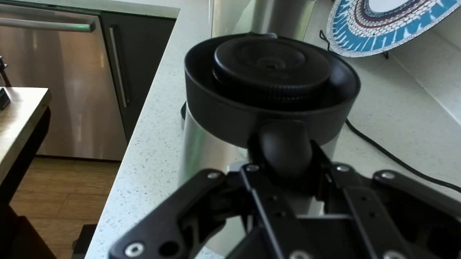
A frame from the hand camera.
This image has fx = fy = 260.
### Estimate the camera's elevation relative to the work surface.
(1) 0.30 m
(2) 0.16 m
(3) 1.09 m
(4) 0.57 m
(1) 0.30 m

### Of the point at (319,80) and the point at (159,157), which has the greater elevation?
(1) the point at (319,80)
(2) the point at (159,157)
(1) the point at (319,80)

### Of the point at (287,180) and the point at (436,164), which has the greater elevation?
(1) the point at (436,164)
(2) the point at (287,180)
(2) the point at (287,180)

